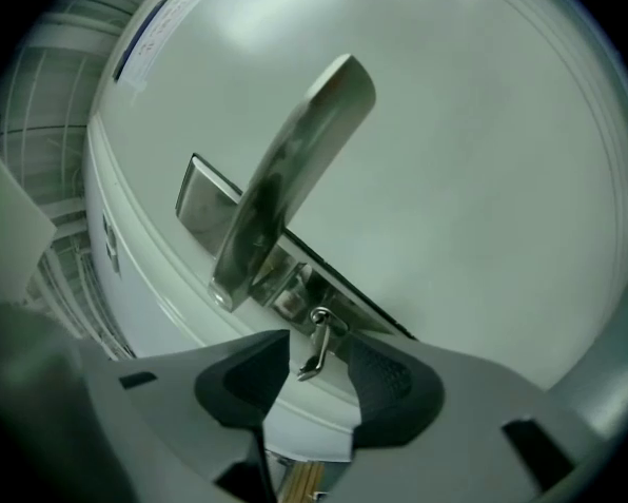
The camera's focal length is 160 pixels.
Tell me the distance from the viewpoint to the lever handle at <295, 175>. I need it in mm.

Around 49 mm.

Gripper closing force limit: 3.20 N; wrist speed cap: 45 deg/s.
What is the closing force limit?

3.20 N

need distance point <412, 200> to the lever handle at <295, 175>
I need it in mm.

Around 82 mm.

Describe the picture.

A two-fingered gripper is in front of a pale door with a shiny metal lever handle, with a small metal piece between its fingertips.

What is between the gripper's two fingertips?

A small shiny metal key or latch

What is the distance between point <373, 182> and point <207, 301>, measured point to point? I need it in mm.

Around 222 mm.

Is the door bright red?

No, the door is pale, a whitish-green colour.

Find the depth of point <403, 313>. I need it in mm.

Around 115 mm.

